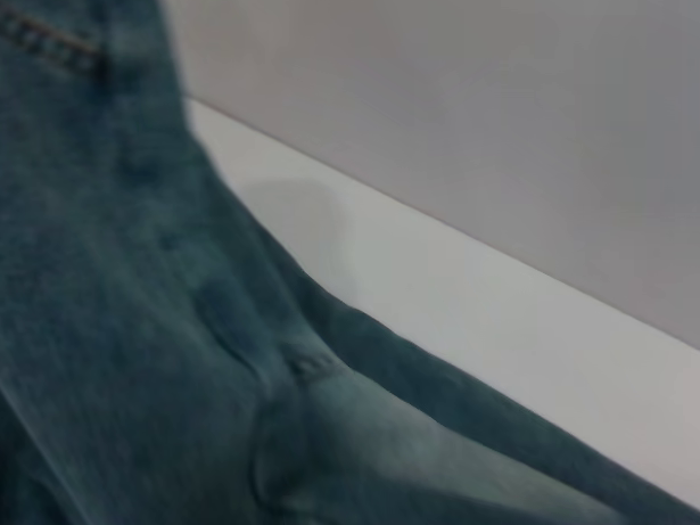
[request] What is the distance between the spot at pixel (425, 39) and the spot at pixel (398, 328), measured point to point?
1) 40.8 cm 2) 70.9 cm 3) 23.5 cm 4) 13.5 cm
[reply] 4
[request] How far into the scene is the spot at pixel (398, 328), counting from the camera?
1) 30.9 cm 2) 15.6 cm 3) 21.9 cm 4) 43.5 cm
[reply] 1
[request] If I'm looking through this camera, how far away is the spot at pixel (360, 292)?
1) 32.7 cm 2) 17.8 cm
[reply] 1
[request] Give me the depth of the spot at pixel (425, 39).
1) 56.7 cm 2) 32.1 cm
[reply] 2
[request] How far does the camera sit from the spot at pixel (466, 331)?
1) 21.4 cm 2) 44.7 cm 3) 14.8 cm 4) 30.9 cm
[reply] 4
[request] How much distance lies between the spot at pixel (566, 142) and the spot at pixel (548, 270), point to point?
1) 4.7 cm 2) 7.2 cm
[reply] 2
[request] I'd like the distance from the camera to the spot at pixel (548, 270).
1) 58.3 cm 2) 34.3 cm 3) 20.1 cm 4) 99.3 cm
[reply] 2
